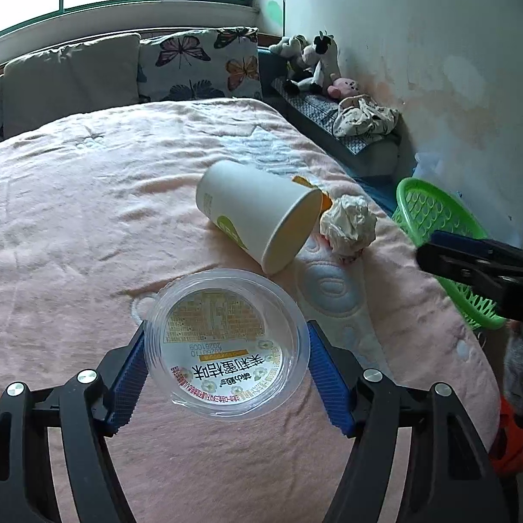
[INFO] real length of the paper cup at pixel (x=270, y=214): 0.095 m
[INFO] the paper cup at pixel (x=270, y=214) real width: 0.059 m
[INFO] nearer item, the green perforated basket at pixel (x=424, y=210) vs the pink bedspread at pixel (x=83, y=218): the pink bedspread
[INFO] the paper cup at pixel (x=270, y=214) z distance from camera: 0.168 m
